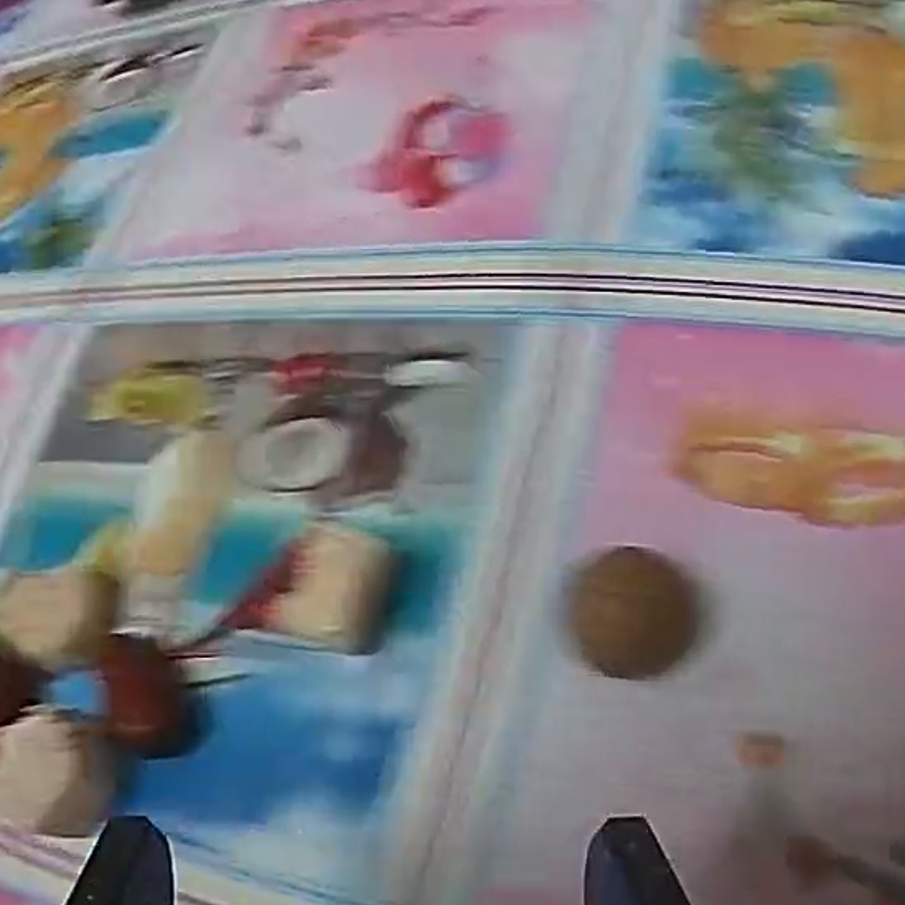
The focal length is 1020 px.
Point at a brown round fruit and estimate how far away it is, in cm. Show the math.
Location: (632, 610)
Endpoints: (564, 612), (699, 612)
Apparent size = 699 - 564 = 135 px
True size: about 2.3 cm
Depth = focal length * true size / apparent size = 1020 * 2.3 / 135 = 17.4 cm
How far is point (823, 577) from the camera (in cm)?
17.2
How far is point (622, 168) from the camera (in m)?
0.232
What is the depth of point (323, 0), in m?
0.319
